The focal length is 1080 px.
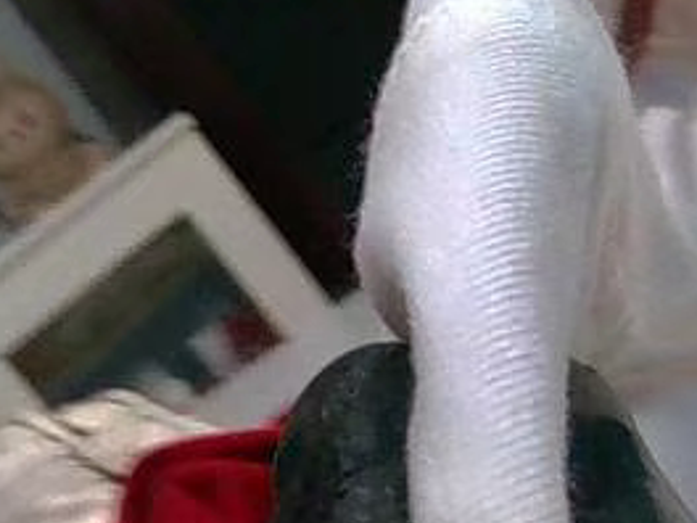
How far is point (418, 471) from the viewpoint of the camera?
0.064 metres

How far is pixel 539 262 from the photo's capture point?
2.58 inches

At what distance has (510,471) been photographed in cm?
6.1

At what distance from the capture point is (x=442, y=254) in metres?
0.067

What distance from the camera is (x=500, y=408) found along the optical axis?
0.062 m

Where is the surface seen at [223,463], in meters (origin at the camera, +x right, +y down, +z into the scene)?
(-0.035, 0.057, 0.301)

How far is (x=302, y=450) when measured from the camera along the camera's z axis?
0.243ft

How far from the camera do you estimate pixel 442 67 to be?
0.072 metres

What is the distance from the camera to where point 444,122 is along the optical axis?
0.070m

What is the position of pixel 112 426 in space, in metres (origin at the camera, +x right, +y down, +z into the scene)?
(-0.100, 0.070, 0.455)

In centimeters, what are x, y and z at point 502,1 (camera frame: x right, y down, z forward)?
(1.0, -1.7, 7.3)

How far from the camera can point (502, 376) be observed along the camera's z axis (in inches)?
2.46
